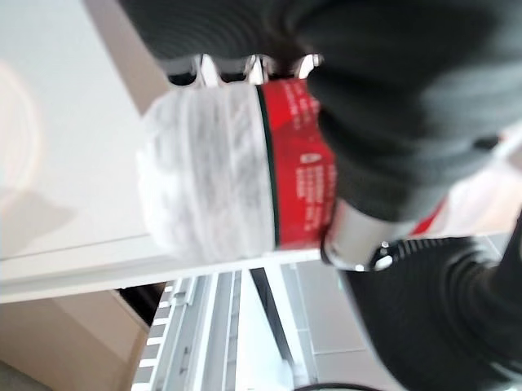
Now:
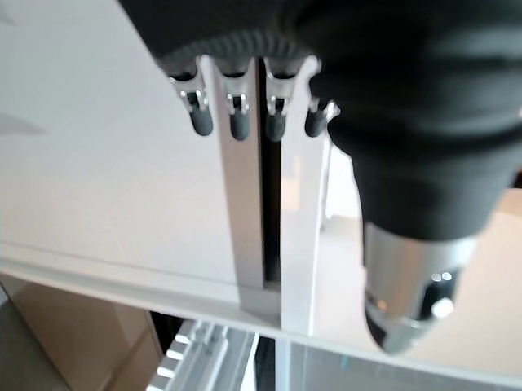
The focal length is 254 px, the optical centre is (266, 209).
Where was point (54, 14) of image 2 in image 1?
out of view
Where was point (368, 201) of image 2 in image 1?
on the gripper
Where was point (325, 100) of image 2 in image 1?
on the gripper
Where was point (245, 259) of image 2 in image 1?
hidden
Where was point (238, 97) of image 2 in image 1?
moved
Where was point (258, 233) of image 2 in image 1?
hidden
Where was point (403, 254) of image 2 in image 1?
on the gripper
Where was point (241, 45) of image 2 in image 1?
on the gripper
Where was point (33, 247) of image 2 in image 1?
out of view
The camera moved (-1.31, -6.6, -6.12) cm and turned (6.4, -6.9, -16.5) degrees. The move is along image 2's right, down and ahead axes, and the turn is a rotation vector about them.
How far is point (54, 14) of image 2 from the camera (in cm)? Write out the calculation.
Same point in image 1: out of view, so can't triangulate
Estimated depth ≈ 28.3 cm
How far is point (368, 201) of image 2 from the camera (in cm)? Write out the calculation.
Same point in image 1: it moves with the camera, so can't triangulate
Estimated depth ≈ 6.4 cm
